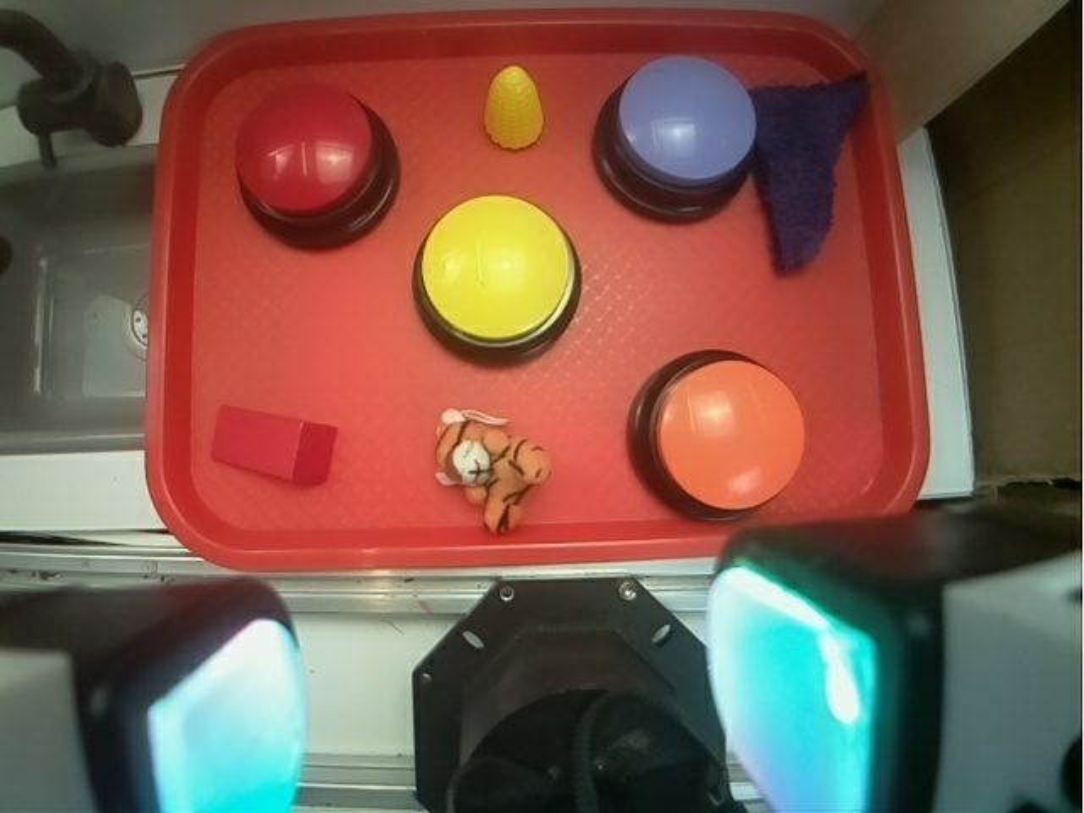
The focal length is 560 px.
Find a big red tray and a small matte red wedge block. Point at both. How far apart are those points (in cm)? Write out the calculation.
Big red tray: pixel (341, 339), depth ~ 30.4 cm
Small matte red wedge block: pixel (273, 444), depth ~ 28.2 cm
Gap across the image ~ 6.3 cm
Depth gap = 30.4 - 28.2 = 2.2 cm
Straight-line distance = sqrt(gap across the image**2 + depth gap**2) = sqrt(6.3**2 + 2.2**2) = 6.7 cm
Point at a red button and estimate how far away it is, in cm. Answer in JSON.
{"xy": [309, 153], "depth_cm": 27.9}
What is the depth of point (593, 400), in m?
0.30
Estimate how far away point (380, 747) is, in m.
0.28
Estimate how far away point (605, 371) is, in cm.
30.4
